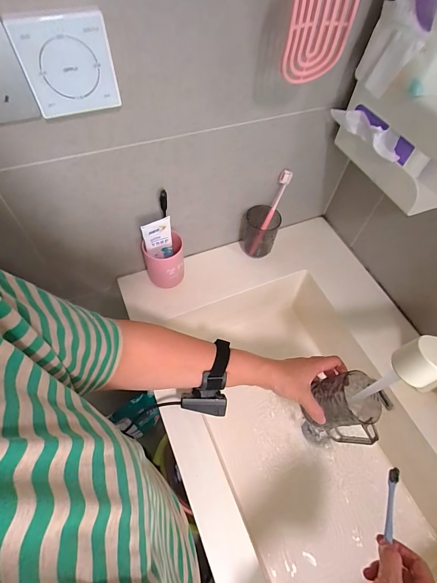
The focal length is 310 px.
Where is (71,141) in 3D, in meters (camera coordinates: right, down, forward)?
(-0.184, -0.188, 0.392)

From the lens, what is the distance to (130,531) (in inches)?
8.83

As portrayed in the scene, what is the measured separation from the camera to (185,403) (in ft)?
1.550

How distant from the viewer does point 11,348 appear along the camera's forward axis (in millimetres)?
222

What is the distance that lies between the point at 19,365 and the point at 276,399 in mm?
538

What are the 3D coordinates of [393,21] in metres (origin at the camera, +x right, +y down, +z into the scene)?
(0.215, -0.333, 0.385)

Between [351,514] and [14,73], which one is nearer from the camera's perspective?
[14,73]

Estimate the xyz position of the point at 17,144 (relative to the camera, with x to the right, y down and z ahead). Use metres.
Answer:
(-0.236, -0.172, 0.366)

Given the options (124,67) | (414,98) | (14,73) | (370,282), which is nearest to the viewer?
(14,73)

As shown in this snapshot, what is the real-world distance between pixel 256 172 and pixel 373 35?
242 millimetres

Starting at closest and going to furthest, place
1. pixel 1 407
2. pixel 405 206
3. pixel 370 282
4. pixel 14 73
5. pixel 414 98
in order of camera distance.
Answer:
pixel 1 407 → pixel 14 73 → pixel 414 98 → pixel 405 206 → pixel 370 282

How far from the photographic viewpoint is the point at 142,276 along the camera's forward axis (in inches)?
25.52

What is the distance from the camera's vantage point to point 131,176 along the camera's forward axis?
1.537 feet

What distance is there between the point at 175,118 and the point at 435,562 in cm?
83.4

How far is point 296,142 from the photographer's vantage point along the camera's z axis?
552 mm

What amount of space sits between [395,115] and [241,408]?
0.569 m

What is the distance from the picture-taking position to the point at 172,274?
1.928 ft

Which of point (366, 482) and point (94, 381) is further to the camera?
point (366, 482)

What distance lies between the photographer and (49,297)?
0.315 m

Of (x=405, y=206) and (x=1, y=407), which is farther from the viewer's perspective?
(x=405, y=206)

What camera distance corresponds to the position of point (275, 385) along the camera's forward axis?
47.1 cm

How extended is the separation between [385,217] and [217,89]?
1.280 feet

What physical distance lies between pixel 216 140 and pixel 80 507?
1.552 feet
